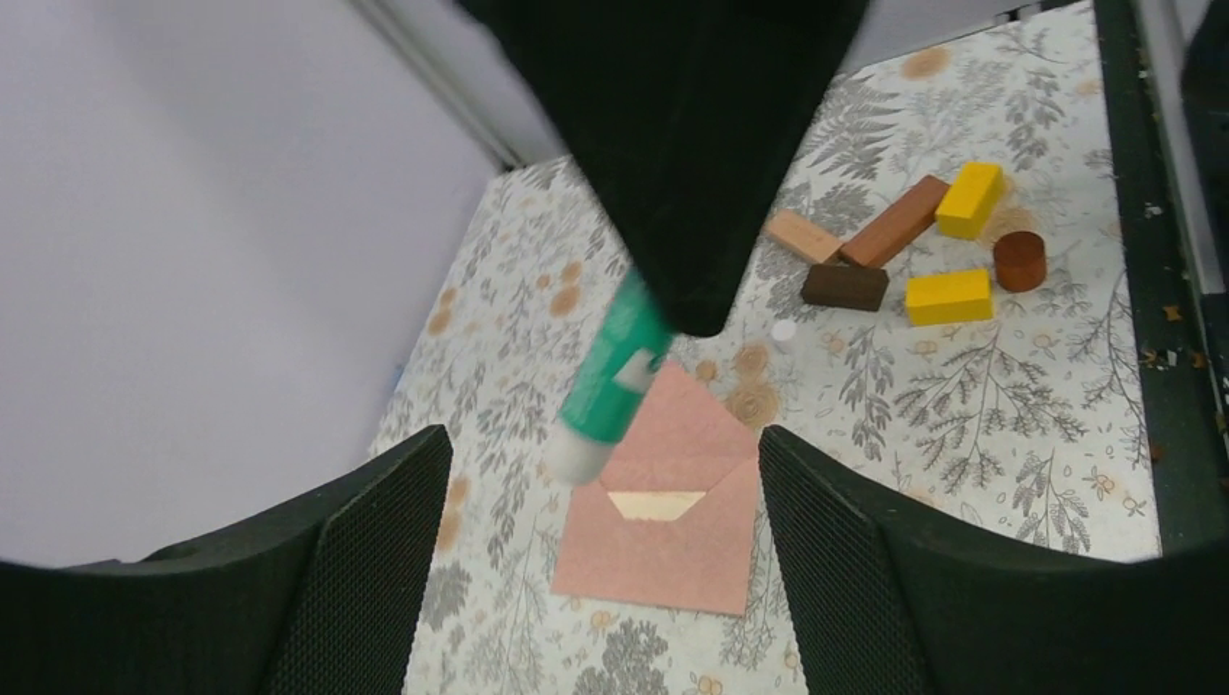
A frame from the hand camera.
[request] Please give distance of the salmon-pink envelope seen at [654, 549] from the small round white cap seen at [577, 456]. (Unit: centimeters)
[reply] Approx. 31.5 centimeters.
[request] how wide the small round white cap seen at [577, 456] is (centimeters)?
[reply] Approx. 1.6 centimeters.
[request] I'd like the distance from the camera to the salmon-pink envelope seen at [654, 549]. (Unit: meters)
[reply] Approx. 0.458 meters.
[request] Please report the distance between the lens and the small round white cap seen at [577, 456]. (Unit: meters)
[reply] Approx. 0.167 meters.
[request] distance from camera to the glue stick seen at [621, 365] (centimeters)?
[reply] Approx. 15.5 centimeters.
